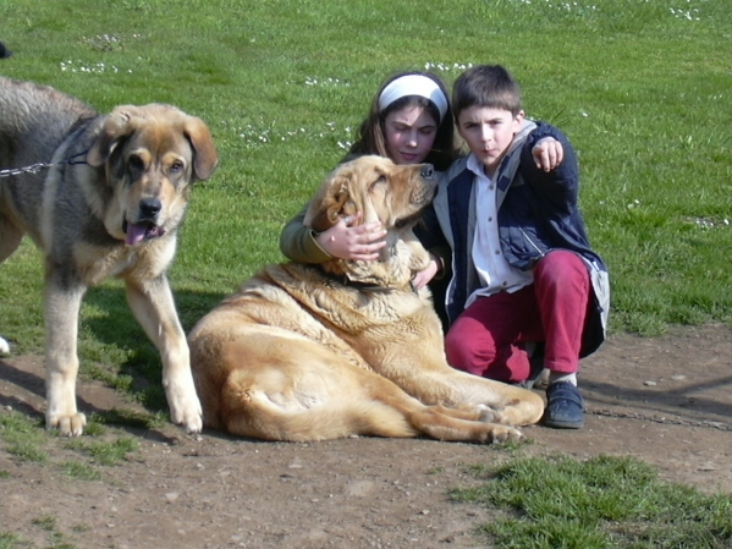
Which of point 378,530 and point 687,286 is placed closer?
point 378,530

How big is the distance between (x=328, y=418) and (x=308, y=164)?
18.8 ft

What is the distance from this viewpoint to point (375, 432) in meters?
5.10

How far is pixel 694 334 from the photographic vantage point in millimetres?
6942

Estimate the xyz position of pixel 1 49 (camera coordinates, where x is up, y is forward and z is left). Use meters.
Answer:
(0.91, 4.57, 1.47)

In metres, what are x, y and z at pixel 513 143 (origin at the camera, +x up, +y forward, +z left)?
(0.68, 5.85, -0.76)

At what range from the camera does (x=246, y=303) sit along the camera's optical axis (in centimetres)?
574

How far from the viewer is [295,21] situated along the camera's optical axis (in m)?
17.7

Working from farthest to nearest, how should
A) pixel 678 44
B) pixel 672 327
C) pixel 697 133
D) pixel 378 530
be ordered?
pixel 678 44 > pixel 697 133 > pixel 672 327 > pixel 378 530

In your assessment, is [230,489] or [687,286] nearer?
[230,489]

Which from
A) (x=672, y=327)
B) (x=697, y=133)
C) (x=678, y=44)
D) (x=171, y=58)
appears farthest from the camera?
(x=678, y=44)

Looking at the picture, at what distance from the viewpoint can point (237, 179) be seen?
1009 cm

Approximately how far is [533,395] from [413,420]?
71 cm

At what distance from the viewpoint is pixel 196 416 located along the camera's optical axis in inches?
202

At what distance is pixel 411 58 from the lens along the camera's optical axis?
15.7 meters

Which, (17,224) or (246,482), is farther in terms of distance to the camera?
(17,224)

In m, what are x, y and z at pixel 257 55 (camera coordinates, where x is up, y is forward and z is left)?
(2.97, 15.34, 1.47)

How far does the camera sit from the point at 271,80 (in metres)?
13.8

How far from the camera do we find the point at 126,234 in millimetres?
4976

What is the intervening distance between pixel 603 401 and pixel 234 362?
1.91 m

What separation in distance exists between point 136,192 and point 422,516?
1848 mm

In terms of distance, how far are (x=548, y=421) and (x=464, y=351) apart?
0.72 meters

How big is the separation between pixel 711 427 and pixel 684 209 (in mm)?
4532
